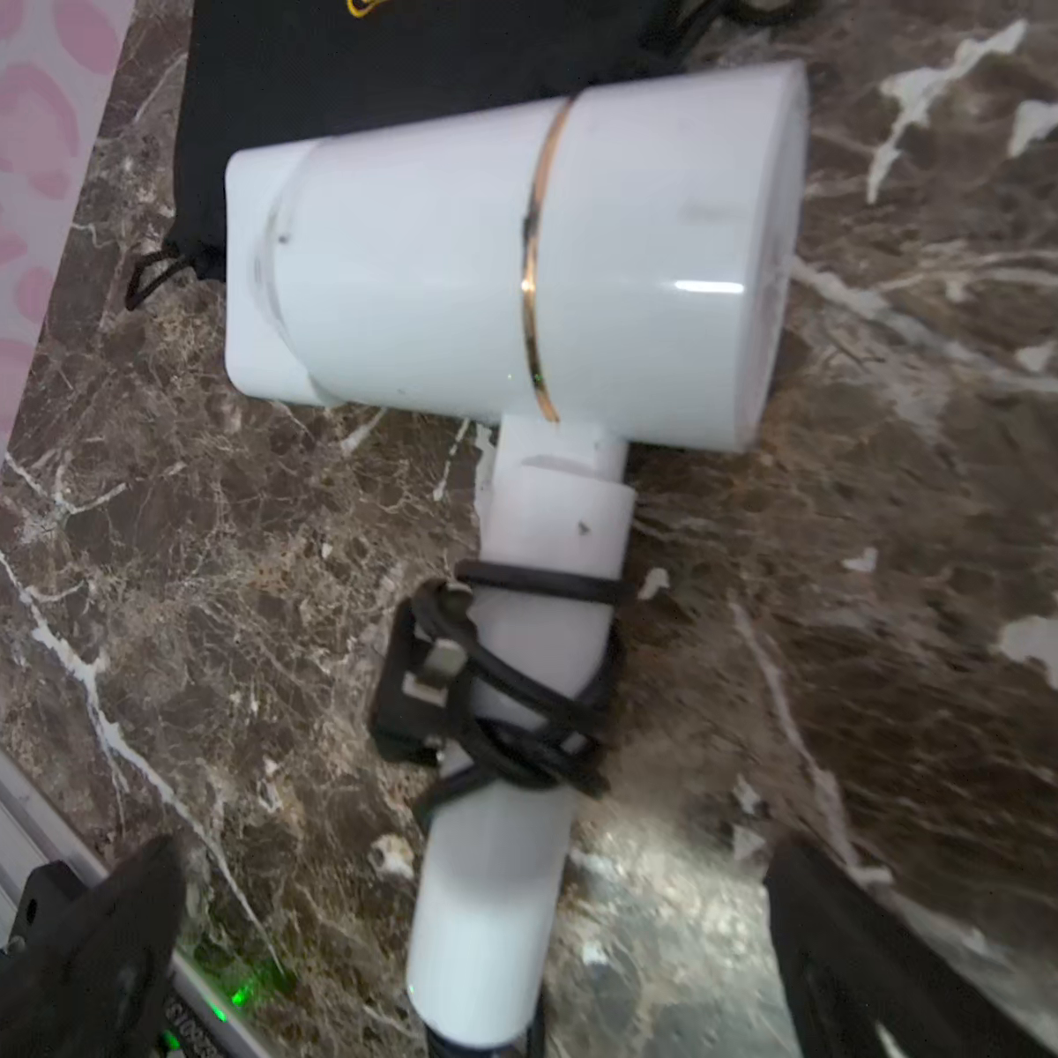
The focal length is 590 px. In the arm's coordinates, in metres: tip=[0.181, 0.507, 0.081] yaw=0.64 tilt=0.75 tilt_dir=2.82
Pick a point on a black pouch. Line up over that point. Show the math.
Black pouch: pixel (294, 68)
Going straight down, the gripper lands at: (557, 805)
Gap right in the image ≈ -0.118 m
Gap up in the image ≈ 0.239 m
Image right, in the arm's axes = (cos(yaw), sin(yaw)) = (cos(0.64), sin(0.64)) = (0.802, 0.597)
Image up, in the arm's axes = (-sin(yaw), cos(yaw)) = (-0.597, 0.802)
Move = gap right × image right + gap up × image up = -0.118 × (0.802, 0.597) + 0.239 × (-0.597, 0.802) = (-0.237, 0.121) m
Target = tip + move = (0.181, 0.507) + (-0.237, 0.121) = (-0.056, 0.628) m
Distance to move = √((-0.237)² + 0.121²) = 0.266 m
Lined up to begin with (within 0.02 m)? 0.266 ≥ 0.02, so no
